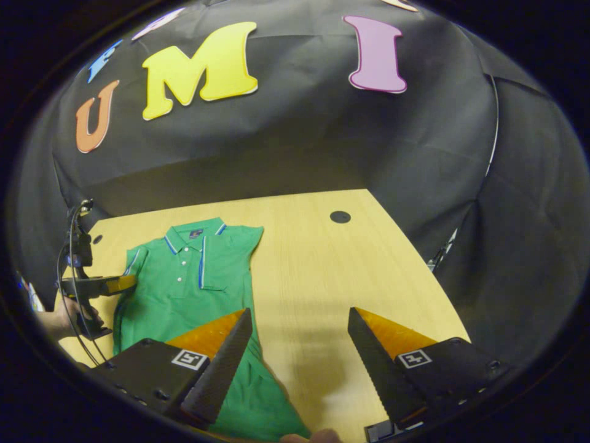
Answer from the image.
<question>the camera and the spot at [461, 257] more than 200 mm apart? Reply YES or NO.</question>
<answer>YES</answer>
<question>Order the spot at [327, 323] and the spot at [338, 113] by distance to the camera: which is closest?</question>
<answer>the spot at [327, 323]</answer>
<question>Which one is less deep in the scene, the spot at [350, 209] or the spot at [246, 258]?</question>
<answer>the spot at [246, 258]</answer>
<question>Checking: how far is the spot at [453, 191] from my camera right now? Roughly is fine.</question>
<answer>452 mm</answer>
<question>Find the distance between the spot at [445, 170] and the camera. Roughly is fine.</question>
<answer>433 mm</answer>
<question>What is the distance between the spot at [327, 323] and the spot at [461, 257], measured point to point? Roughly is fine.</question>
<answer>670 mm</answer>
